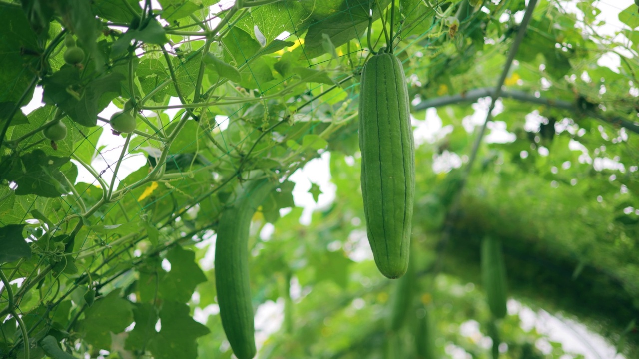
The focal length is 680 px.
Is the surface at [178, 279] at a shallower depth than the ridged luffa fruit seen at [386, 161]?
nope
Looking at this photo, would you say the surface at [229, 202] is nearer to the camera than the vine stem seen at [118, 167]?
nope
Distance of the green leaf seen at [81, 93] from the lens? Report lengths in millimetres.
919 mm
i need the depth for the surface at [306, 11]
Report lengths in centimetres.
101.4 cm
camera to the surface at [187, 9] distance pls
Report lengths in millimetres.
898 mm
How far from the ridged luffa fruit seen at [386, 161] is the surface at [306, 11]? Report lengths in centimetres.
28.1 cm
